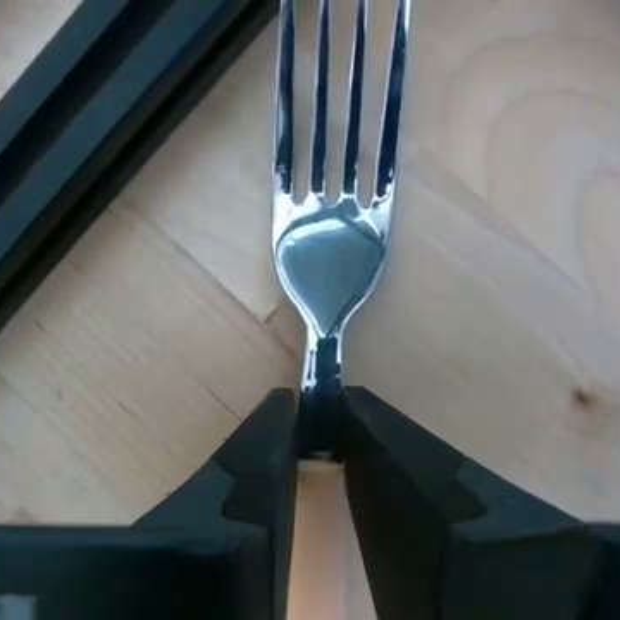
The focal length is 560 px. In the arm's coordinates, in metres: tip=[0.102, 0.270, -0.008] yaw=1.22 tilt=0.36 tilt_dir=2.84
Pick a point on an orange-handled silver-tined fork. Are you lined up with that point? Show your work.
Orange-handled silver-tined fork: at (331, 262)
Spot straight below the gripper: (308, 408)
Gap right in the image: about 0.003 m
Gap up in the image: about 0.029 m
Image right, in the arm's axes = (cos(yaw), sin(yaw)) = (cos(1.22), sin(1.22)) = (0.344, 0.939)
Image up, in the arm's axes = (-sin(yaw), cos(yaw)) = (-0.939, 0.344)
Move = gap right * image right + gap up * image up = 0.003 * (0.344, 0.939) + 0.029 * (-0.939, 0.344) = (-0.026, 0.013) m
Target = tip + move = (0.102, 0.270) + (-0.026, 0.013) = (0.076, 0.283) m
Distance to move = sqrt((-0.026)^2 + 0.013^2) = 0.029 m
Lined up (within 0.02 m)? 0.029 >= 0.02, so no
